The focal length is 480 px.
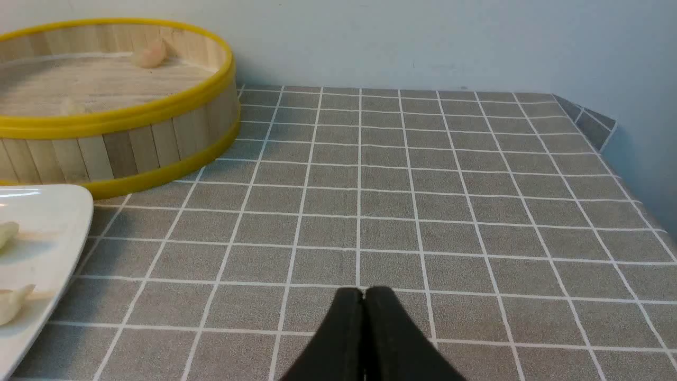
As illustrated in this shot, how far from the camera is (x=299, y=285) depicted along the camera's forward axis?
31.4 centimetres

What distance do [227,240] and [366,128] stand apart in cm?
20.5

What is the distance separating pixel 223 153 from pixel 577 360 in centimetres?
33.5

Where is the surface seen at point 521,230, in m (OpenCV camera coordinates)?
(0.129, 0.023, 0.358)

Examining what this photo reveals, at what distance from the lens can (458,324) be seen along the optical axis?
0.29 meters

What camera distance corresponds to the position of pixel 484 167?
1.412 feet

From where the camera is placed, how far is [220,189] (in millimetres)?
406

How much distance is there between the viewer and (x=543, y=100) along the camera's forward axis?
543 millimetres

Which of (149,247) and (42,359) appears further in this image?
(149,247)

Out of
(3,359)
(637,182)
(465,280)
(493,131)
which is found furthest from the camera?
(637,182)

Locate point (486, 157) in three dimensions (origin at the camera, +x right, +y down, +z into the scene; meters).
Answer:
(0.127, -0.039, 0.444)

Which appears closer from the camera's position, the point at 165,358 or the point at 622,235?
the point at 165,358

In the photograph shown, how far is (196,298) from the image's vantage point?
30.7 centimetres

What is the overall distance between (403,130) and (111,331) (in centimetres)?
31.9

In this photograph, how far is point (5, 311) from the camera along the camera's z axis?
0.26 meters

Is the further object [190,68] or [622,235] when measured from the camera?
[190,68]

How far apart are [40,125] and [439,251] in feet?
0.98

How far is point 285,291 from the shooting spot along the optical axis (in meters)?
0.31

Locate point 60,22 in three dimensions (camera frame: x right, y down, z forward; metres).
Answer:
(-0.328, -0.201, 0.547)

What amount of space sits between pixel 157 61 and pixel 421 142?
12.25 inches

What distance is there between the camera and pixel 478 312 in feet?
0.97

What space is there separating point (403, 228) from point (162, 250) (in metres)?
0.18

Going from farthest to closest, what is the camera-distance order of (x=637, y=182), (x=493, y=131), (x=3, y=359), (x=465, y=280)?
1. (x=637, y=182)
2. (x=493, y=131)
3. (x=465, y=280)
4. (x=3, y=359)
